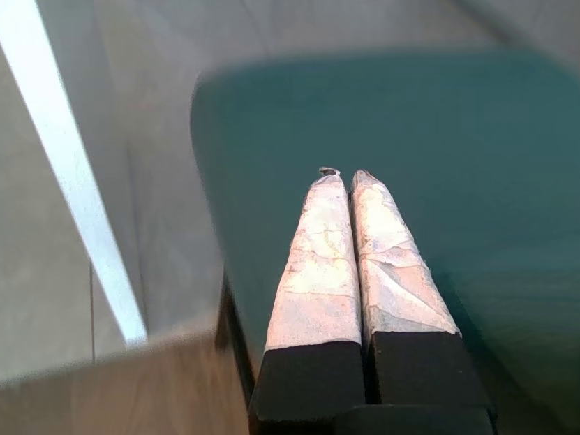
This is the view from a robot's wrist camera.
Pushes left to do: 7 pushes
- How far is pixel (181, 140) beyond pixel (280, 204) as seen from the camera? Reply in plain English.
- Seen from the camera, pixel (181, 140) lies further off than pixel (280, 204) by about 98.6 centimeters.
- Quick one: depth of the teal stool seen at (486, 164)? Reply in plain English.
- The picture puts the teal stool seen at (486, 164) at a depth of 38.8 centimeters.
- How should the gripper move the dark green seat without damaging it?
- Push it gently and slowly from the side, keeping the fingertips from scraping its surface.
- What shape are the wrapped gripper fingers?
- Tapered, narrowing toward the tips
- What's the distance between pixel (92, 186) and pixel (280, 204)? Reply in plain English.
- The estimated distance from pixel (280, 204) to pixel (92, 186) is 36.9 centimeters.
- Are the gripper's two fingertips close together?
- Yes, they are.
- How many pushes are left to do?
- 7 pushes
